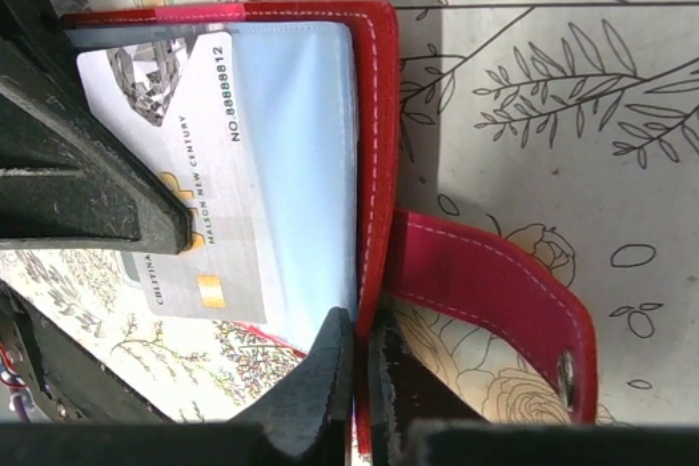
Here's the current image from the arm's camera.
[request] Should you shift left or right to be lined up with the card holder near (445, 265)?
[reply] right
